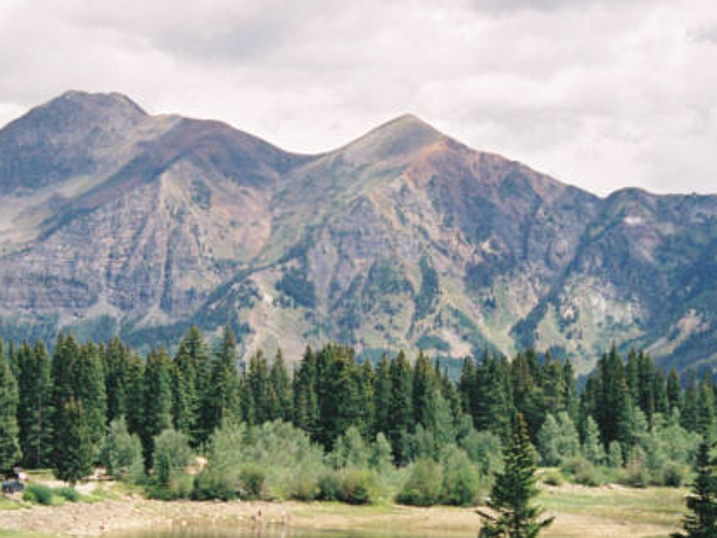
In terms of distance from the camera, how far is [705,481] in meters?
44.4

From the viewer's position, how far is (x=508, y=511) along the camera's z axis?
159 feet

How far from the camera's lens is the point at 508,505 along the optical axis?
4876 centimetres

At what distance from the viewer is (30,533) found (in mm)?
76364

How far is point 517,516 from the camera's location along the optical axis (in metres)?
48.1
